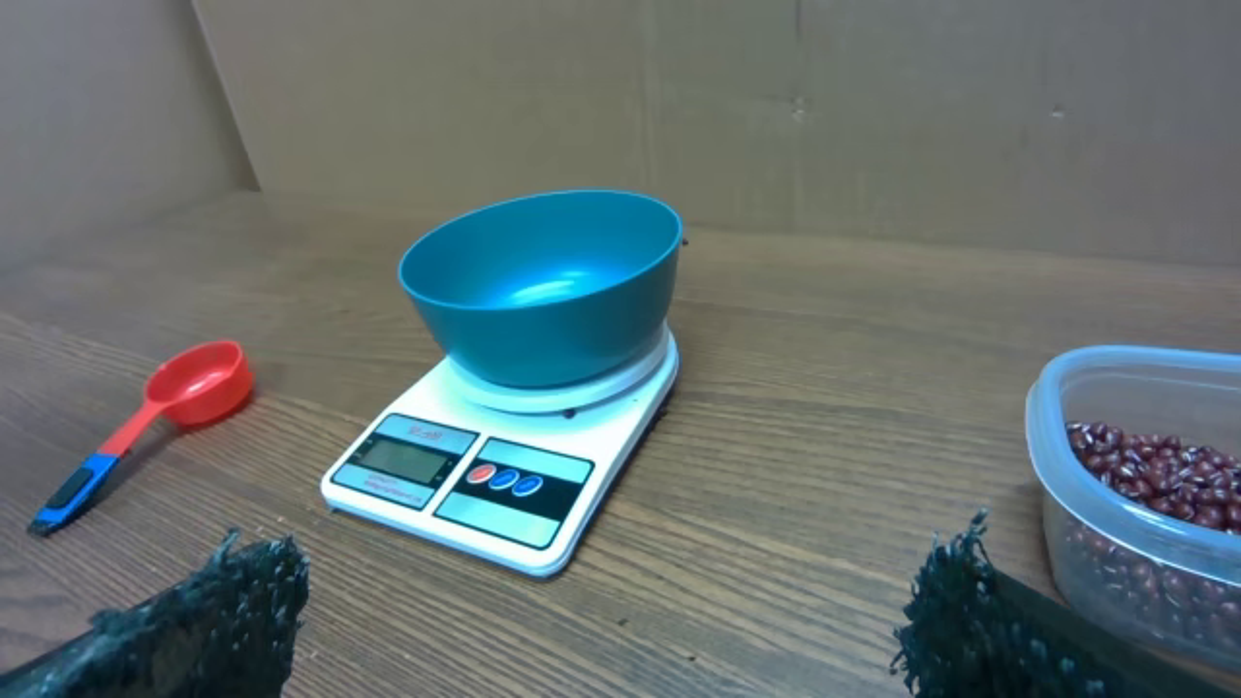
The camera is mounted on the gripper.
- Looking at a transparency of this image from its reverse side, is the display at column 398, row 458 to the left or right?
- right
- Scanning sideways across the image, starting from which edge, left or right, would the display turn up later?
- right
